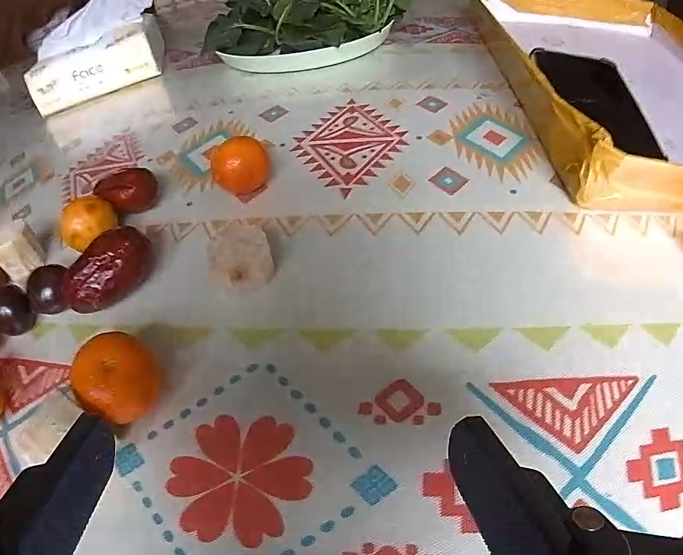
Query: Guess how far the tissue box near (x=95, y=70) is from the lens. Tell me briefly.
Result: It's about 381 mm away.
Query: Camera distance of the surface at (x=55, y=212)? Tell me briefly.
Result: Roughly 282 mm.
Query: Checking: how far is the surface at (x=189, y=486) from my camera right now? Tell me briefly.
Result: The depth is 154 mm.
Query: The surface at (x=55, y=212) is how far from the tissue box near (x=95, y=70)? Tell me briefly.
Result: approx 191 mm
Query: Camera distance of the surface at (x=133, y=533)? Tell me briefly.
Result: Roughly 141 mm.
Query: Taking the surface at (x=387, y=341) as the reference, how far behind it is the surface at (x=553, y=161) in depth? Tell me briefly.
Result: Estimated 59 mm.
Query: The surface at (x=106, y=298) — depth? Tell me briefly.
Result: 204 mm.
